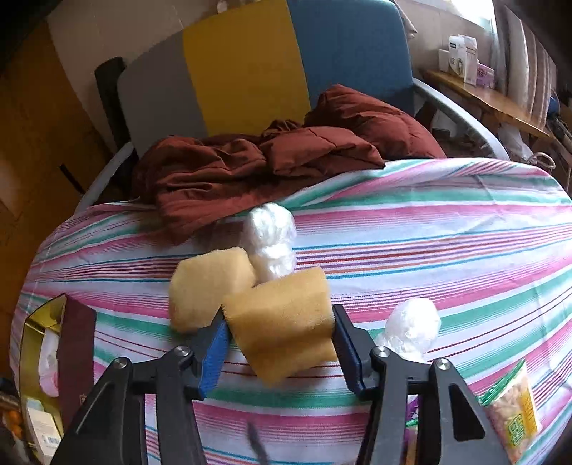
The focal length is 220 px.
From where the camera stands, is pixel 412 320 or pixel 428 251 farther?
pixel 428 251

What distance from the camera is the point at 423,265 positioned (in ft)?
0.534

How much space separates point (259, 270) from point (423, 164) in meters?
0.232

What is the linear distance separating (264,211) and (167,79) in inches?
31.05

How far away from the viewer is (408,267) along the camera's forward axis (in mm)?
165

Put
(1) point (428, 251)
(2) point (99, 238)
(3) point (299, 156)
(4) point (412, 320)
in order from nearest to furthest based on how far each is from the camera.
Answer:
(4) point (412, 320)
(1) point (428, 251)
(3) point (299, 156)
(2) point (99, 238)

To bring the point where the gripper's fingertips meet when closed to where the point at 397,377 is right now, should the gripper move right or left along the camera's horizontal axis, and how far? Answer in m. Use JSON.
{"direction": "right", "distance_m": 0.039}

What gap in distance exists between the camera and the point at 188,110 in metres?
0.621

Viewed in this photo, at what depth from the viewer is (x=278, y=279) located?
0.385ft

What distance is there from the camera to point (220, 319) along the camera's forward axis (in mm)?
103

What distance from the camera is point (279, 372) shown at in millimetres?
121

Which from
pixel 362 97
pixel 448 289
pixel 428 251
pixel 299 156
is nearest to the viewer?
pixel 448 289

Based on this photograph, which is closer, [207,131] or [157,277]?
[157,277]

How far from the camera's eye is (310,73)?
512 mm

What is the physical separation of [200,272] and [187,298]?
0.072 ft

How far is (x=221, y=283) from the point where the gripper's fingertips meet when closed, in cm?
4.3

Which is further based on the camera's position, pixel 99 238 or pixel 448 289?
pixel 99 238

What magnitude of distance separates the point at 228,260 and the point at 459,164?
28.8cm

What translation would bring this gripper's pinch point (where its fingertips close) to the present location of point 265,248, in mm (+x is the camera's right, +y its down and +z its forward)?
(-13, -37, 43)

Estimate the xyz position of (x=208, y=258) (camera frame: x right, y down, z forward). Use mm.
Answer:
(-53, 6, 153)

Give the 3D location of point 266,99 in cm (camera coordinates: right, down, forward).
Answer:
(-4.8, -48.5, 58.9)

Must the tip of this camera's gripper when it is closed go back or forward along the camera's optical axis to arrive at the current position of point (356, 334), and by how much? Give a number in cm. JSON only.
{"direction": "back", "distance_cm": 4.0}

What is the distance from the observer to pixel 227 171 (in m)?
0.217

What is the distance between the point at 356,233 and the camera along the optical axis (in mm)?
195

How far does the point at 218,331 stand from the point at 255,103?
2.379 feet

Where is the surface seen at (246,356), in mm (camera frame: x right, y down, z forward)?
(-20, 60, 112)
